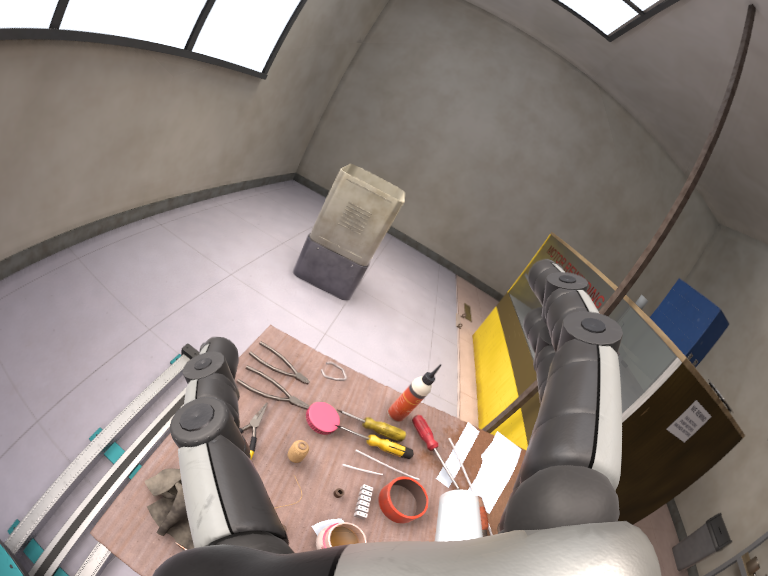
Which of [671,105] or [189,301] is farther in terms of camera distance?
[671,105]

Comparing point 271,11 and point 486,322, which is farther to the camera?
point 486,322

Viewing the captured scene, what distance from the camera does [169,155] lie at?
1.397 metres

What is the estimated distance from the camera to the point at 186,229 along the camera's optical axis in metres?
1.611

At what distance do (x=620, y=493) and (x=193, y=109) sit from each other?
9.412ft

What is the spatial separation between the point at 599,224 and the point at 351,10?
10.777ft

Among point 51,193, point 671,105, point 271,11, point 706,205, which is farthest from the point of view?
point 706,205

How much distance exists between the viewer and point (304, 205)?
2.836m

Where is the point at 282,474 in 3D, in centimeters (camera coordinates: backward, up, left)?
(-41.1, -29.2, 15.9)

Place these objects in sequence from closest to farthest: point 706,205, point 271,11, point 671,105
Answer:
point 271,11 → point 671,105 → point 706,205

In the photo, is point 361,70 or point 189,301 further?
point 361,70

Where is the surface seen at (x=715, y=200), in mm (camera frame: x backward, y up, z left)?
(-2047, 1019, -3862)

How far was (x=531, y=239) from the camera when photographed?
10.082 ft

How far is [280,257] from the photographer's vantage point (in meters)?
1.909

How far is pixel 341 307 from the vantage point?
181.2cm

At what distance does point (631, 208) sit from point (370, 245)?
307.2cm

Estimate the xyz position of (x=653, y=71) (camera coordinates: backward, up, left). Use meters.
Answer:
(-1.360, 1.700, -2.116)

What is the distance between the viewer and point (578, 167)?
8.705 ft

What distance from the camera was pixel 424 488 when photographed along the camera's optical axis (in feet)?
1.666

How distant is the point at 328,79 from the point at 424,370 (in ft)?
9.021

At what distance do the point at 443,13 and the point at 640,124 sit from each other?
2.415 meters

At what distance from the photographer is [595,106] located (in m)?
2.338

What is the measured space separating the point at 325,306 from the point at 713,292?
4231mm
